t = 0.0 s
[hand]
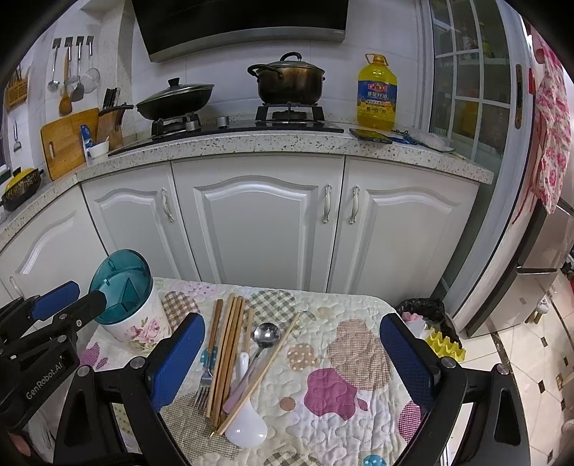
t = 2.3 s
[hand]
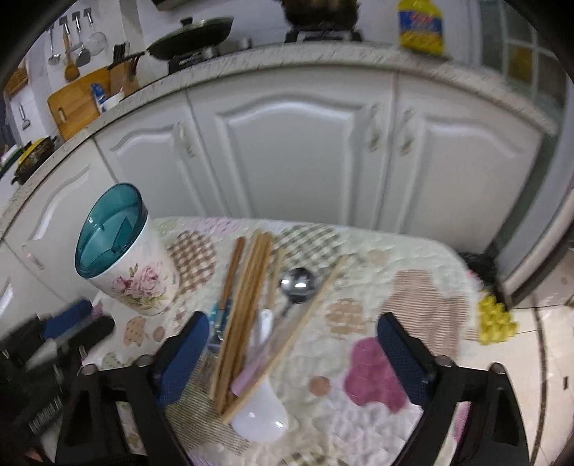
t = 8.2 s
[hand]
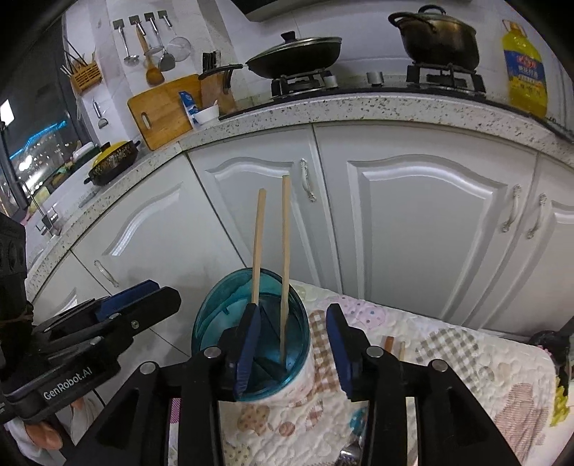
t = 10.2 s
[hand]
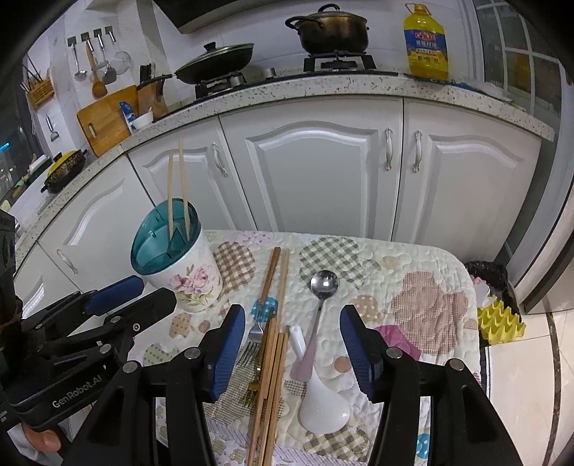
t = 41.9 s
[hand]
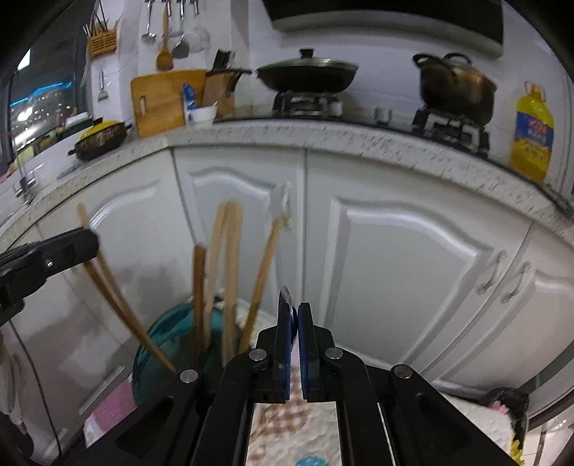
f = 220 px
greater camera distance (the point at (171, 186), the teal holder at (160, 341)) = point at (171, 186)
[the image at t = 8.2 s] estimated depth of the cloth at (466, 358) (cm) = 19.7
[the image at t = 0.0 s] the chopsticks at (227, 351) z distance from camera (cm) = 30.8
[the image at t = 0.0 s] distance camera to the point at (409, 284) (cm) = 72.4
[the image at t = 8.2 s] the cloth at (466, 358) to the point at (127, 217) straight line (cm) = 79.2
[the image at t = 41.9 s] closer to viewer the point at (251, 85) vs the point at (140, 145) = point at (140, 145)
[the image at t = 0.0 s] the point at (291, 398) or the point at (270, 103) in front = point at (291, 398)
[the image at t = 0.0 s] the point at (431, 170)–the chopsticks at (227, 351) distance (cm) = 61.0
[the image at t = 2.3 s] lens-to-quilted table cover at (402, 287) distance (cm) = 24.1
